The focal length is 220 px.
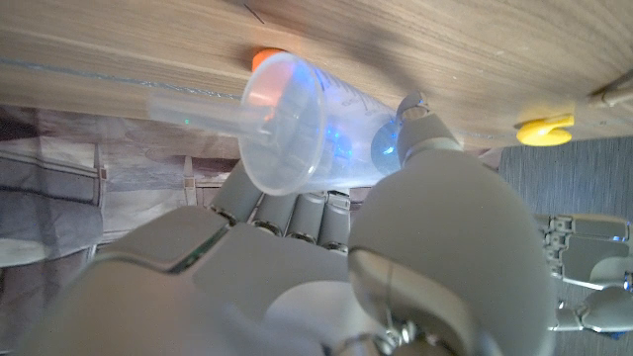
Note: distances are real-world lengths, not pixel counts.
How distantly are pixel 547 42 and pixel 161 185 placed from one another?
0.679 m

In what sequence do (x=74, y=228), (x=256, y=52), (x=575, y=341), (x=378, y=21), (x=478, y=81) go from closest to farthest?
1. (x=378, y=21)
2. (x=256, y=52)
3. (x=478, y=81)
4. (x=74, y=228)
5. (x=575, y=341)

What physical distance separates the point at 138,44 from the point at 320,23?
17.1 centimetres

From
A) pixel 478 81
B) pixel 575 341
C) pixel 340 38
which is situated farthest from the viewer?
pixel 575 341

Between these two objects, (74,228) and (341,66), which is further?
(74,228)

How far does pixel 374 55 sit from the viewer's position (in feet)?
0.699

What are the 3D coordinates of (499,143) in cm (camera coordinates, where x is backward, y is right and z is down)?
(-72.3, 59.3, -12.7)

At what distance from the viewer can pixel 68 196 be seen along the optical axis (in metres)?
0.462

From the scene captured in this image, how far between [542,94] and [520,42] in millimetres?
177

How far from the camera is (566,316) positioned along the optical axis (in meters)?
0.291

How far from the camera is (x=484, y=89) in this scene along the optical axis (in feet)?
0.943

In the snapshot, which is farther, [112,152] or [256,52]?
[112,152]

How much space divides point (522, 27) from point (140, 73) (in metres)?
0.386

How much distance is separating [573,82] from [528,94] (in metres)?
0.042

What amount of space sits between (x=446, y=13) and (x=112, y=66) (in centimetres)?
33.9

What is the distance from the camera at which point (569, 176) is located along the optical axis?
1483 millimetres

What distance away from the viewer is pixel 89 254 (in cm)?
48.4

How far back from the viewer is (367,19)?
0.536 ft

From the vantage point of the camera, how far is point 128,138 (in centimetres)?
50.4

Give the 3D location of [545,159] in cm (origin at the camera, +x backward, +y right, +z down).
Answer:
(-159.0, 163.2, -17.4)

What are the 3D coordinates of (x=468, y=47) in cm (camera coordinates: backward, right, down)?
(-19.6, 13.2, -11.4)

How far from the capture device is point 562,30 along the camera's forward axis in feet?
0.559

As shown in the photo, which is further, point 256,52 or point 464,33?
point 256,52
